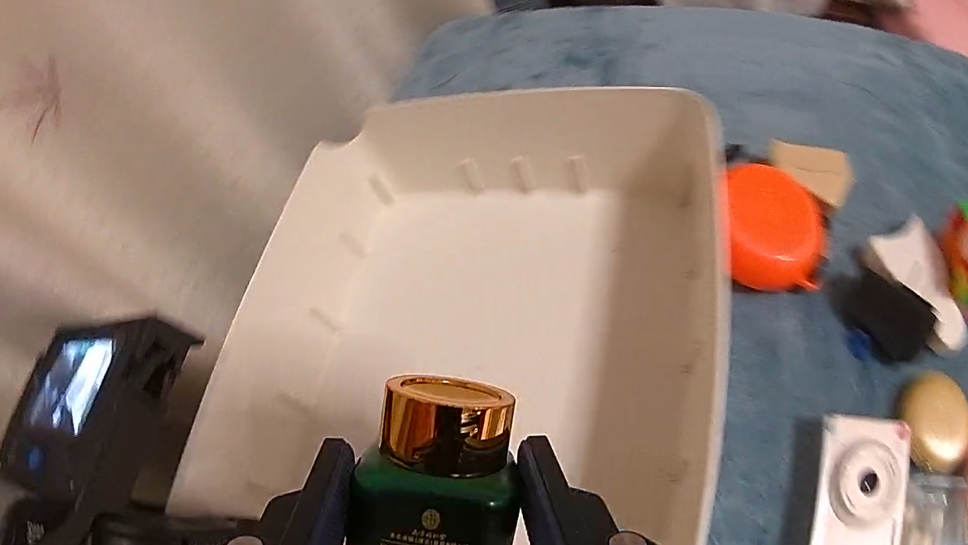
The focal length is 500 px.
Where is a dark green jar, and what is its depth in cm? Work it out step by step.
Pixel: (436, 493)
Edge pixels: (357, 465), (519, 493)
Span in pixels = √((519 - 357)² + (493 - 465)²) = 164 px
Real span ≈ 3.3 cm
Distance from the camera = focal length × real span / span in pixels = 500 × 3.3 / 164 = 10.1 cm
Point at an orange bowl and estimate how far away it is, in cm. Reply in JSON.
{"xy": [774, 219], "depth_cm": 23.2}
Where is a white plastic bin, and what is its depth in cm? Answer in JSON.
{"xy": [535, 244], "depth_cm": 32.1}
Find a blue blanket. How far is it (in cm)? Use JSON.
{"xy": [783, 91], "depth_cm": 30.7}
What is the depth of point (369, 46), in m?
0.42
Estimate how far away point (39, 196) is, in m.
0.22
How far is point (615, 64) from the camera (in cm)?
38.0
